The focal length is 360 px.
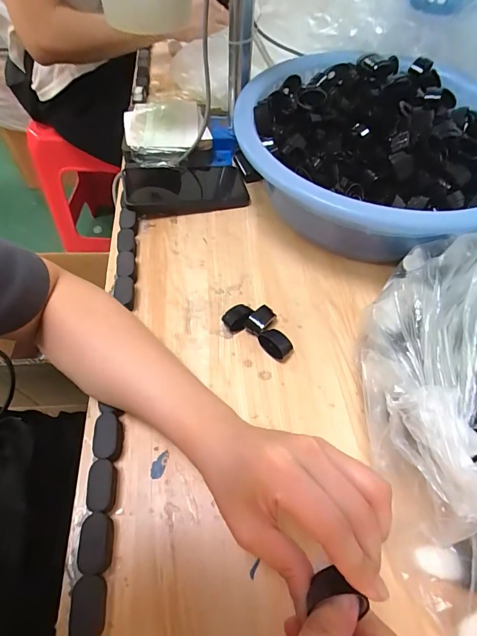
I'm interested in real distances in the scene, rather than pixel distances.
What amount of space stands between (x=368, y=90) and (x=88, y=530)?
0.599 meters

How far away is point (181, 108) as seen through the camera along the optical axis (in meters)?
0.619

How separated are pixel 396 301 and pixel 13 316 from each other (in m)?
0.295

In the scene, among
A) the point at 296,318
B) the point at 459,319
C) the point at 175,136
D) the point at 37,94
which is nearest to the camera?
the point at 459,319

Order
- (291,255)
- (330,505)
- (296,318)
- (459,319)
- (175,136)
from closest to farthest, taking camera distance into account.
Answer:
(330,505), (459,319), (296,318), (291,255), (175,136)

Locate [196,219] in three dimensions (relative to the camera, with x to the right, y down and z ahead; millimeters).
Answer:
(-55, -130, 476)

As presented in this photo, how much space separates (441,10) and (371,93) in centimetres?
17.8

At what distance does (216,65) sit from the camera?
0.604m

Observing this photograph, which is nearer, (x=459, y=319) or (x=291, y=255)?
(x=459, y=319)

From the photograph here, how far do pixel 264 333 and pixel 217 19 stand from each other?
0.739 m

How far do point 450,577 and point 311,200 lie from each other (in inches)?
12.63

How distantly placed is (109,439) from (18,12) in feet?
2.220

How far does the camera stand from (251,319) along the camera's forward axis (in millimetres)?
371

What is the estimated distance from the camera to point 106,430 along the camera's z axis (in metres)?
0.296

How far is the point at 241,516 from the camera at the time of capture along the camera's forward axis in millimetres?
204

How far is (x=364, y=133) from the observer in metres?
0.492

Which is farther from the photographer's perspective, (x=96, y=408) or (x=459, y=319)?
(x=96, y=408)

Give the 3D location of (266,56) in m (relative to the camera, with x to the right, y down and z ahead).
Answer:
(0.042, -0.383, 0.525)

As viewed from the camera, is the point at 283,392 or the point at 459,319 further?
the point at 283,392

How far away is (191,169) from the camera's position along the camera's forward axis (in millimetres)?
512

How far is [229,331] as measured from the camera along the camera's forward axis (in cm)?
37.3

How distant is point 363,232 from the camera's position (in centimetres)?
38.7

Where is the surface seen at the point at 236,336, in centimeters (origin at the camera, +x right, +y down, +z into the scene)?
(-0.2, 2.0, 37.3)
